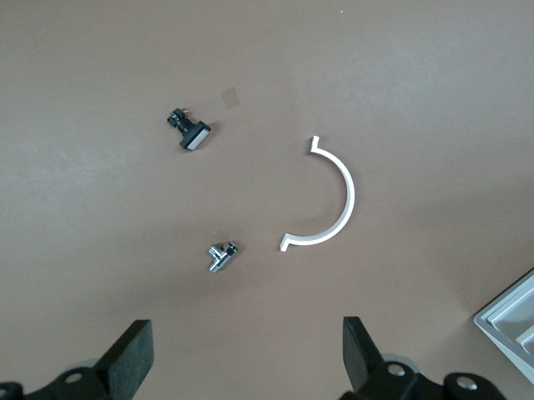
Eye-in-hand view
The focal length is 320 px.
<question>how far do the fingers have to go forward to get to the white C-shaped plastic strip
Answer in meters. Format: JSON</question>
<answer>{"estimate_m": 0.368}</answer>
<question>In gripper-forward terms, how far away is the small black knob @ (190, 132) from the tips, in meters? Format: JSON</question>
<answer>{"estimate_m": 0.357}</answer>
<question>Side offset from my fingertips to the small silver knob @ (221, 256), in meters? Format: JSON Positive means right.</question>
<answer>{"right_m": -0.071}</answer>
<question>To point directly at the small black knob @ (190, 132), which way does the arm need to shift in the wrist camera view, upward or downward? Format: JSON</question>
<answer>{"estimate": "up"}</answer>
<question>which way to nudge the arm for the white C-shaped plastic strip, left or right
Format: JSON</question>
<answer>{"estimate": "right"}</answer>
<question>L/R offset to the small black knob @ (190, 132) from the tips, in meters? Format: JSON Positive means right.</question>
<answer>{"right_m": -0.114}</answer>
